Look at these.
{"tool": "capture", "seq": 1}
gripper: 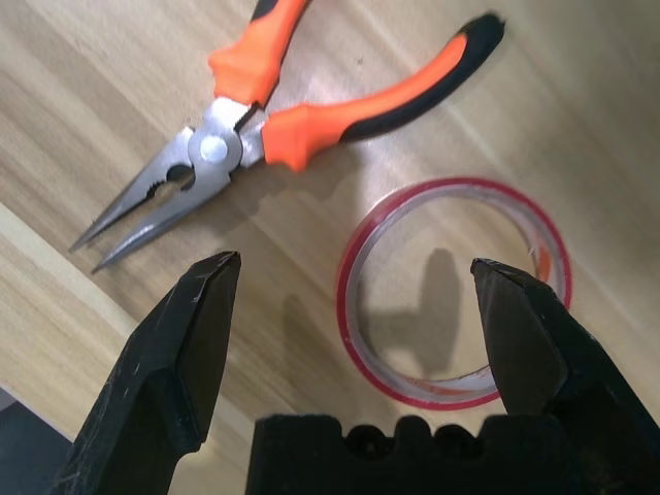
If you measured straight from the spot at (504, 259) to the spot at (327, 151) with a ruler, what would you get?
They're about 3.2 in apart.
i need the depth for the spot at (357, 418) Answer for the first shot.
Around 6.4 in.
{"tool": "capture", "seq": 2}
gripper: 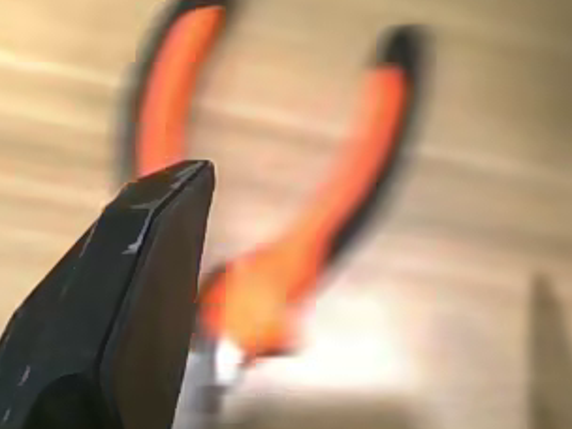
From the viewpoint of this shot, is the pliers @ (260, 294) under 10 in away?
Yes.
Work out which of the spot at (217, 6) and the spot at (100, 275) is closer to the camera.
Going with the spot at (100, 275).
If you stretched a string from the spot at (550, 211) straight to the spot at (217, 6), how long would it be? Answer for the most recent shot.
That's roughly 4.0 in.
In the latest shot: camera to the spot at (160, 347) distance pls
I'd say 4.0 in.
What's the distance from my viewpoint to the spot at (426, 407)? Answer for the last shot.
It's roughly 6.7 in from the lens.
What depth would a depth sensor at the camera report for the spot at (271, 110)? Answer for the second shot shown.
I'd estimate 7.6 in.
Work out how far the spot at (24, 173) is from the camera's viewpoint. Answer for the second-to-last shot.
Approximately 5.7 in.
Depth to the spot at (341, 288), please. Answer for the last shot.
I'd estimate 7.1 in.
